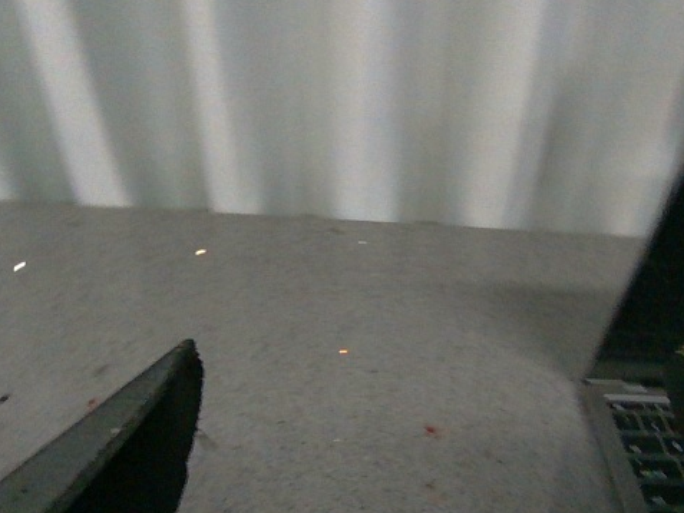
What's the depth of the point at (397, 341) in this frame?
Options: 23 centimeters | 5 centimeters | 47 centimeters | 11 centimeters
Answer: 47 centimeters
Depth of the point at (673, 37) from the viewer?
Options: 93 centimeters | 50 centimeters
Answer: 50 centimeters
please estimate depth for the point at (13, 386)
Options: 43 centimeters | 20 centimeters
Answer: 43 centimeters
